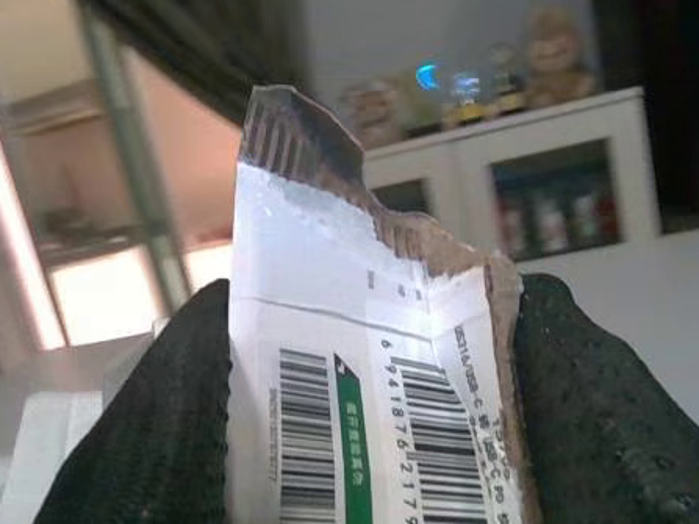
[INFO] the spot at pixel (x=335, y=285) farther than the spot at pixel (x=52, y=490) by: 4.6 centimetres
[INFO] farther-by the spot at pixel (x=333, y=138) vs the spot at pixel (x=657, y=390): 5.5 centimetres
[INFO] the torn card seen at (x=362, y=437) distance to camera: 8.9 centimetres
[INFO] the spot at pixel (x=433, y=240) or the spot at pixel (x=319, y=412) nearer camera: The spot at pixel (x=319, y=412)
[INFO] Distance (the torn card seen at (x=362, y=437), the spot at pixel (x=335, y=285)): 2.9 centimetres
